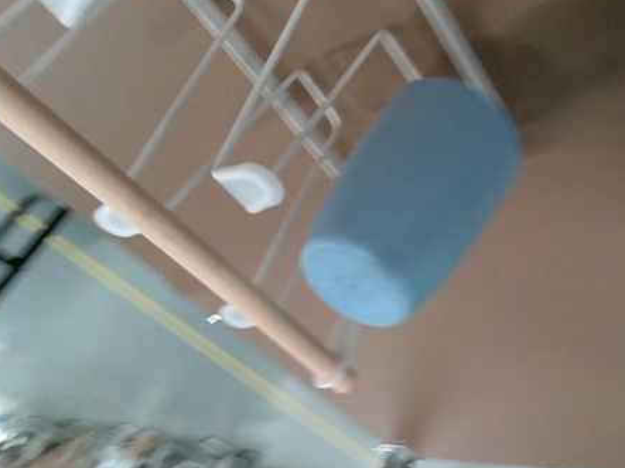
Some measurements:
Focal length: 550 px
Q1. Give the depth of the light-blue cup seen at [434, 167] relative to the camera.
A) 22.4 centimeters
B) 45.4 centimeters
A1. A

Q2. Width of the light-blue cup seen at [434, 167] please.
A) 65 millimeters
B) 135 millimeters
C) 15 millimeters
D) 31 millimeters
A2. A

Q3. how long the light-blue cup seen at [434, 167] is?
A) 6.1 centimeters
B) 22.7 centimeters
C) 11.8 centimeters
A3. C

